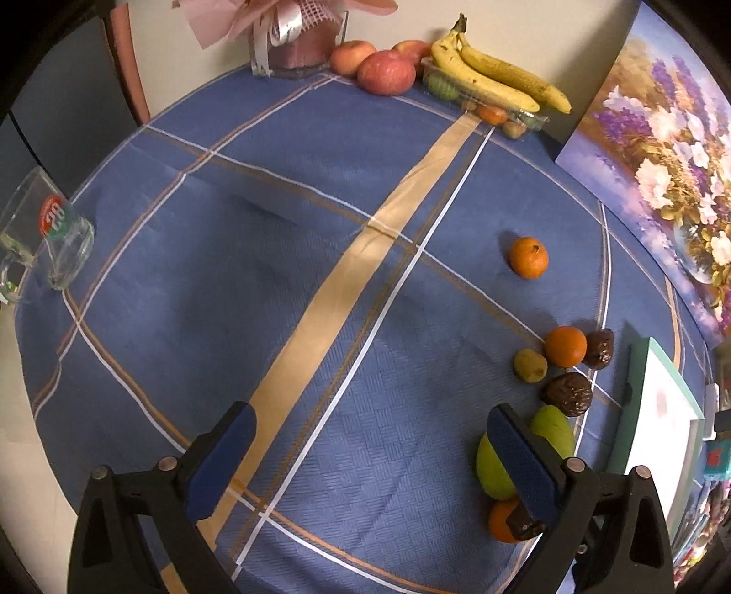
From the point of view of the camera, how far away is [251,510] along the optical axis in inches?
5.31

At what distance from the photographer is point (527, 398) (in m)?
0.181

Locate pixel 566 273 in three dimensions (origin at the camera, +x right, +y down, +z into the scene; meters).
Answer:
(0.193, -0.047, 0.223)

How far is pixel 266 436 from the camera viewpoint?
0.153 meters

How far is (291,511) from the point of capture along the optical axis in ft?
0.456

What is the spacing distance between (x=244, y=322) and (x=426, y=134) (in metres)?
0.271

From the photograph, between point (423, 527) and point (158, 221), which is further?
point (158, 221)

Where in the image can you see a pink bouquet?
(292, 27)

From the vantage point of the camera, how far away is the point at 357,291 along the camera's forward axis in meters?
0.189

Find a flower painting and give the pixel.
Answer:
[662, 160]

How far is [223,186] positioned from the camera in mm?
206

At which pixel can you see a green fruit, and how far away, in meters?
[494,470], 0.139 meters

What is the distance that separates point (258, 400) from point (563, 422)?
0.663 feet

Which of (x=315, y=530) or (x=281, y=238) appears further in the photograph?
(x=281, y=238)

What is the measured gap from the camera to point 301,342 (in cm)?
17.4

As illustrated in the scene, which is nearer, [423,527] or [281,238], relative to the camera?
[423,527]

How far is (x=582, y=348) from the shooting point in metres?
0.169

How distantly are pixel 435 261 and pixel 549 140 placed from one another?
373mm

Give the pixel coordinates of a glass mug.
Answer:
(50, 238)

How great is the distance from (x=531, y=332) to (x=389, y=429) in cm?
13.4

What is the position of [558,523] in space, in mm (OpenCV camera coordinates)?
(44, 47, 41)
